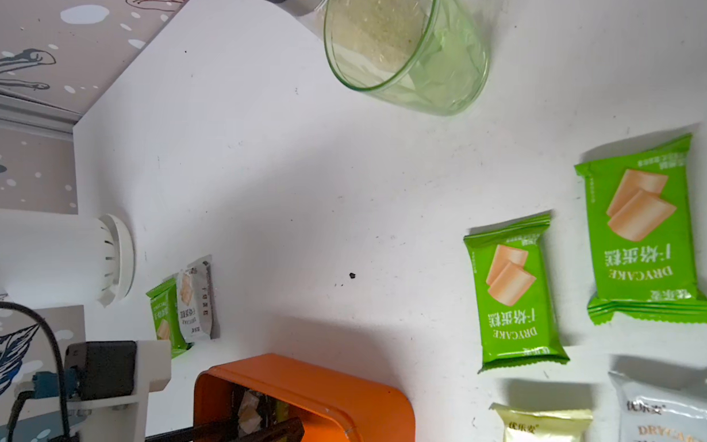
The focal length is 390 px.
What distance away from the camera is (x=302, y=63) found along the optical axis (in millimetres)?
367

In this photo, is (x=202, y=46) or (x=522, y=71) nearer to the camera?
(x=522, y=71)

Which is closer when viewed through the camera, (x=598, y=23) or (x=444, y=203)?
(x=598, y=23)

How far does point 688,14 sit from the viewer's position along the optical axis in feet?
0.557

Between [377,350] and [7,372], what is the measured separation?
661 millimetres

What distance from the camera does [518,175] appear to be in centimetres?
22.2

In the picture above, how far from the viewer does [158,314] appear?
494mm

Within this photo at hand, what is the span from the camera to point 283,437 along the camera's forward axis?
280 millimetres

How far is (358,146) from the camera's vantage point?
31.4cm

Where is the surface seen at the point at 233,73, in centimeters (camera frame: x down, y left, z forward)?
(-13.7, 11.6, 44.0)

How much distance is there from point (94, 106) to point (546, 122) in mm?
703

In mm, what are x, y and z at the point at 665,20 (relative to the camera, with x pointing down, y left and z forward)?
(-94, -156, 176)

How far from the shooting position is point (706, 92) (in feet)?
0.530

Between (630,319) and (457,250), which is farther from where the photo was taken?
(457,250)

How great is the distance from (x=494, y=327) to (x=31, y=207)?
0.803m

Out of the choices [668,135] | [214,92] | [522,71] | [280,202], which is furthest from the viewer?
[214,92]

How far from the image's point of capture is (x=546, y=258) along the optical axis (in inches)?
8.11

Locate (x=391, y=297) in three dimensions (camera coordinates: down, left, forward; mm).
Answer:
(53, -29, 281)

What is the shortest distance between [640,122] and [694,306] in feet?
0.295

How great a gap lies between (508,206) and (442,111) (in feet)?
0.227

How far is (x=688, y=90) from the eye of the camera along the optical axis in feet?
0.546

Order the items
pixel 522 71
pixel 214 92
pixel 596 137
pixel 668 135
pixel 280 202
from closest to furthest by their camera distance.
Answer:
1. pixel 668 135
2. pixel 596 137
3. pixel 522 71
4. pixel 280 202
5. pixel 214 92

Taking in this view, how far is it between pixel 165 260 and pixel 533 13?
0.468 m
